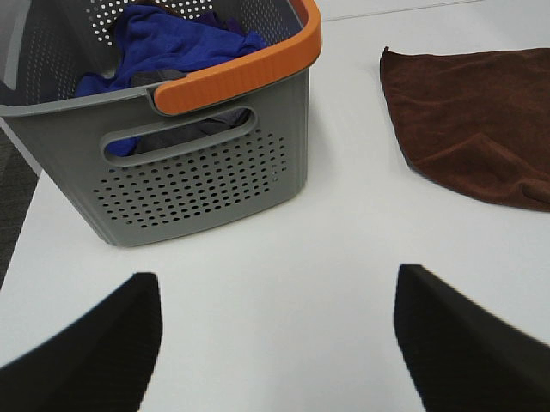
Input: Judging from the image, how far is the point at x=440, y=391 from the grey perforated basket located at x=198, y=164?
Output: 29.1 cm
Input: please estimate depth for the grey perforated basket located at x=198, y=164
Output: 36.0 cm
Input: What's the straight distance from the towel located at x=473, y=112 over to the point at x=460, y=262?
Output: 21.9 cm
Input: Can you tell if the point at x=440, y=391 is more than 17 cm away from the camera? True or false?
Output: False
Input: Say which is more distant from the camera: the towel located at x=473, y=112 or the point at x=425, y=251.
Output: The towel located at x=473, y=112
Input: Say how far the point at x=186, y=293 is from the point at x=425, y=251.
Output: 22.9 cm
Input: So how far is the point at x=113, y=384 from the point at x=269, y=286?
Output: 31.2 cm
Input: Checking: how far is the point at x=186, y=293 from my camera right now?
Output: 39.8 cm
